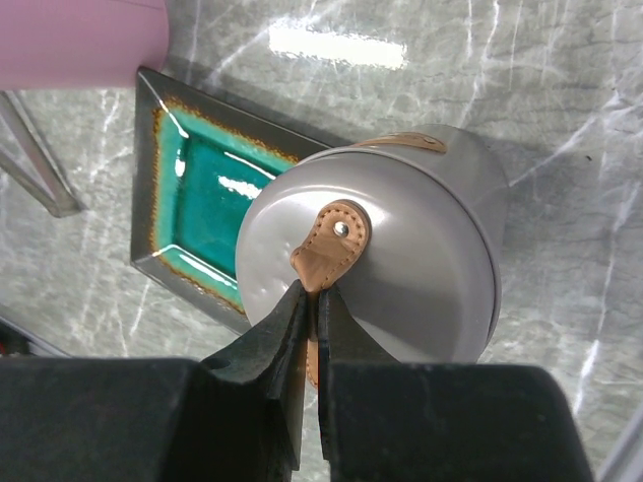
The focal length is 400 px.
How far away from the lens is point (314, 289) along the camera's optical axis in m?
0.131

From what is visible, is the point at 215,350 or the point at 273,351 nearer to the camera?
the point at 273,351

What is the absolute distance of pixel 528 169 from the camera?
251 mm

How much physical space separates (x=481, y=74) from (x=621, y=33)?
0.234 feet

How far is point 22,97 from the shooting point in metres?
0.452

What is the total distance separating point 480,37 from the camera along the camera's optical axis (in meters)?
0.238

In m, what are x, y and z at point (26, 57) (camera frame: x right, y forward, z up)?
(-0.189, 0.256, 0.118)

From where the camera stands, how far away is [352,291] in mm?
144

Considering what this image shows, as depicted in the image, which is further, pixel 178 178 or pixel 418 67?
pixel 178 178

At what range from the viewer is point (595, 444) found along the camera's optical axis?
0.293 metres

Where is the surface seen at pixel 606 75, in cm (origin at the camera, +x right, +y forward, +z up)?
(16.0, 21.7, 9.3)

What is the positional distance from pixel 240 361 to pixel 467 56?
0.796ft

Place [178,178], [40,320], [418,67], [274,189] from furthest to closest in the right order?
[40,320]
[178,178]
[418,67]
[274,189]

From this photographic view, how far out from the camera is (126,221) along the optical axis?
444 mm

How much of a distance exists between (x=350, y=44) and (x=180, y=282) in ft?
0.911

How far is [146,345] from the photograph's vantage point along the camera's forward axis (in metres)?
0.510

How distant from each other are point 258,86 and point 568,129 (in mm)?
221

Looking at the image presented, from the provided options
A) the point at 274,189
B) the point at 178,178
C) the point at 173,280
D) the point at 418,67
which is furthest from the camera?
the point at 173,280

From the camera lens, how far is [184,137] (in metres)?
0.349

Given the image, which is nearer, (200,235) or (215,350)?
(200,235)

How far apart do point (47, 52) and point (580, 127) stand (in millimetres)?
341

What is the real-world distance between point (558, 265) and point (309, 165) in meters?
0.208

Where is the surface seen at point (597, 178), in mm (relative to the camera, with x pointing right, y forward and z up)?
(167, 236, 38)
